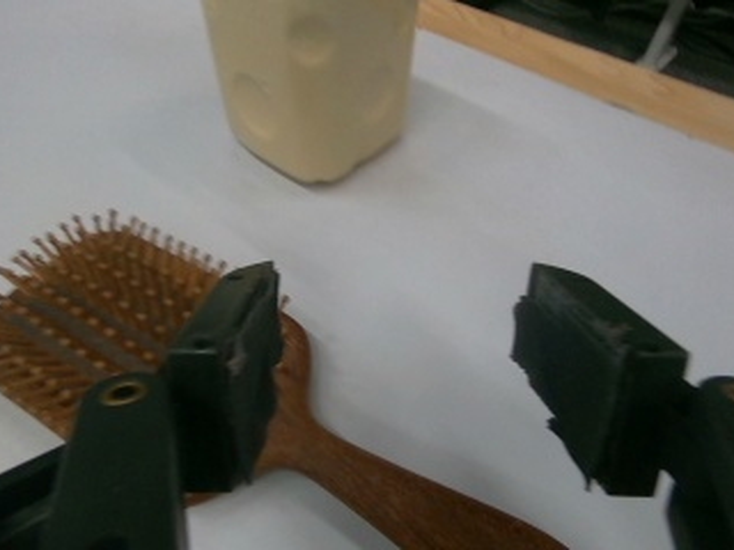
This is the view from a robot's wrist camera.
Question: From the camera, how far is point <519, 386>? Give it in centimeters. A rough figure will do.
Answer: approx. 20 cm

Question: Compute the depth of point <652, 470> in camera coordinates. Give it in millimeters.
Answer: approx. 76 mm

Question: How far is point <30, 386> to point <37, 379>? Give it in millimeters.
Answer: approx. 4 mm

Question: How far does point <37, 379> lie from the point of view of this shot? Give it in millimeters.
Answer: approx. 173 mm

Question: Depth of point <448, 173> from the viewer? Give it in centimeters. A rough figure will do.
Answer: approx. 28 cm

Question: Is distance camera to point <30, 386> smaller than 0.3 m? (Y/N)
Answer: Y

